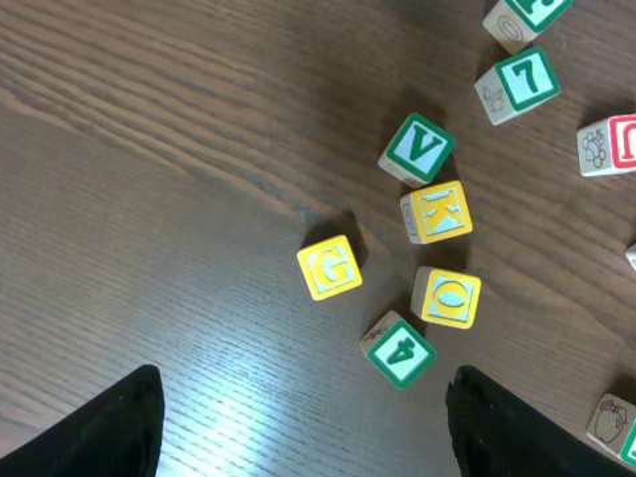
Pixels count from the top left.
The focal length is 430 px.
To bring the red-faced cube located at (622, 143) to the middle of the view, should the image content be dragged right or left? left
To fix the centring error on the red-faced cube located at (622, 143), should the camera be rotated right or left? right
